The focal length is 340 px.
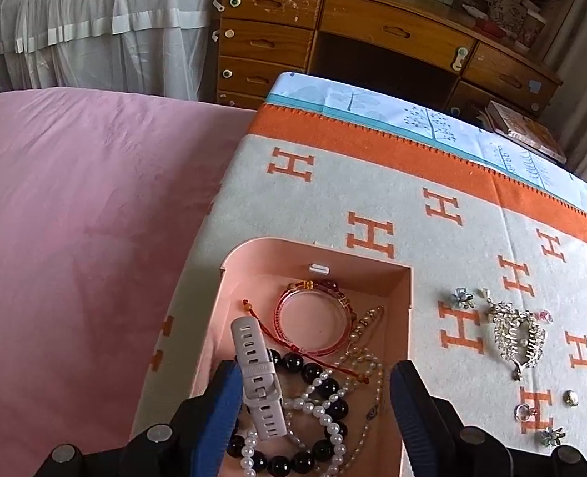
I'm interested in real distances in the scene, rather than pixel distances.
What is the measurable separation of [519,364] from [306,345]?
19.7 cm

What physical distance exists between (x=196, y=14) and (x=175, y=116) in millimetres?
691

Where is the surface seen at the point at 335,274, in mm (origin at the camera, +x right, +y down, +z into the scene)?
(32, 27, 259)

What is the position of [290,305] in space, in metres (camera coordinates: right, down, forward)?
(-0.003, 0.051, 0.258)

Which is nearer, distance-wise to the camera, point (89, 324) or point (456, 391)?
point (456, 391)

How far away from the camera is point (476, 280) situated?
0.30m

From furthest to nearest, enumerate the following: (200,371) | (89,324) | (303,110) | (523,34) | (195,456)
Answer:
1. (523,34)
2. (303,110)
3. (89,324)
4. (200,371)
5. (195,456)

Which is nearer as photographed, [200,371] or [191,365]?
[200,371]

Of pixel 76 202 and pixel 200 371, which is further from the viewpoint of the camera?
pixel 76 202

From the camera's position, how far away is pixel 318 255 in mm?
245

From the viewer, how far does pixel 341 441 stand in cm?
18.4

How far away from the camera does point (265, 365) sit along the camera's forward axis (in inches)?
6.53

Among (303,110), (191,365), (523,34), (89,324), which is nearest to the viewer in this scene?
(191,365)

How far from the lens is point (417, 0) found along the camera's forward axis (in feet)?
3.19

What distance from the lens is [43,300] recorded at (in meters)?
0.36

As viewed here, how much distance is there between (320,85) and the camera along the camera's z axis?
493mm

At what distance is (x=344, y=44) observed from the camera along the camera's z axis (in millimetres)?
1053

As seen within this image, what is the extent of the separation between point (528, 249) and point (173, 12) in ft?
3.87

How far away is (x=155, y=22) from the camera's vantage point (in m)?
0.94

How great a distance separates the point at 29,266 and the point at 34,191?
0.16 metres

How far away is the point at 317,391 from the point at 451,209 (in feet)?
0.85

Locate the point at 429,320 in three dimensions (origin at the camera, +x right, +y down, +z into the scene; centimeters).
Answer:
(11.6, 6.8, 26.9)

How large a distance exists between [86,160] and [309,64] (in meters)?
0.85
